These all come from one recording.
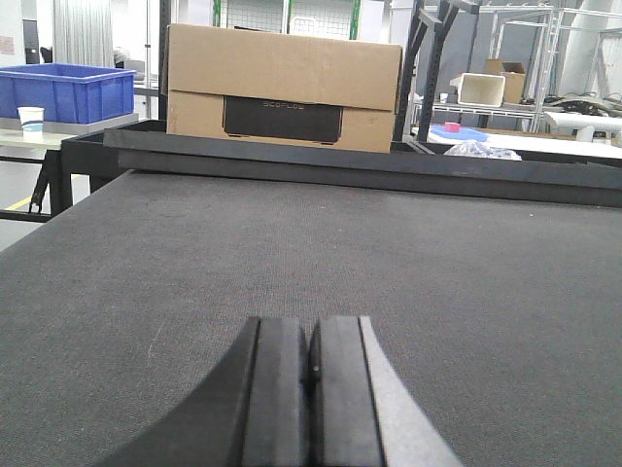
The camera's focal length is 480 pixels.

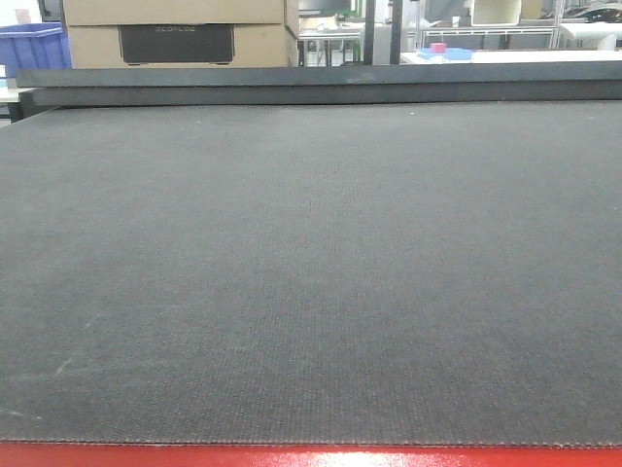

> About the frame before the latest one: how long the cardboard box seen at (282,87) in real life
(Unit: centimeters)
46 cm
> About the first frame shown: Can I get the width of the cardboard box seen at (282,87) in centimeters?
22 cm
